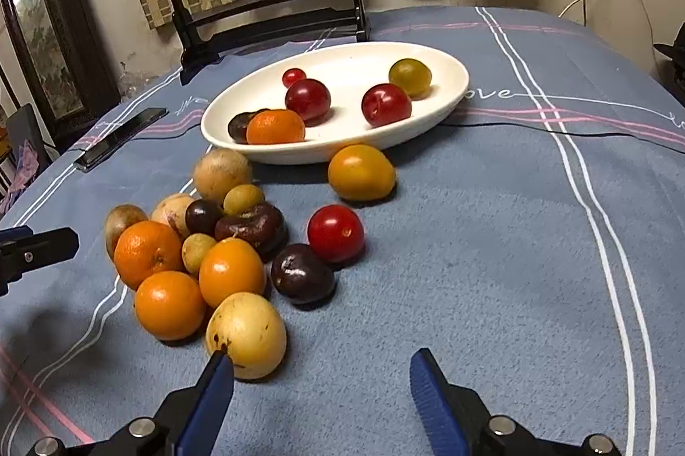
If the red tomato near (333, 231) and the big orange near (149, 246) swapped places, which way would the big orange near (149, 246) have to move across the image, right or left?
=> Right.
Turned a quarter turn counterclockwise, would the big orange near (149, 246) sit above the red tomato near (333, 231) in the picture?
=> No.
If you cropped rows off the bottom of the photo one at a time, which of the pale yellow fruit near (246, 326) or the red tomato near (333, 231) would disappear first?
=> The pale yellow fruit.
